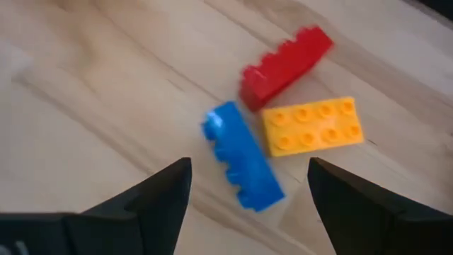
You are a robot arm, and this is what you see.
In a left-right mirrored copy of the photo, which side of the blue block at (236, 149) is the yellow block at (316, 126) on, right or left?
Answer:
left
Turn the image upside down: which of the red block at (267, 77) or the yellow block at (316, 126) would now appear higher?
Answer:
the yellow block
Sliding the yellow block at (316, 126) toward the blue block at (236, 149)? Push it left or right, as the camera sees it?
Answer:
left
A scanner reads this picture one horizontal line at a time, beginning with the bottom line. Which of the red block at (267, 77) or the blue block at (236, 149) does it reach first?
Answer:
the blue block
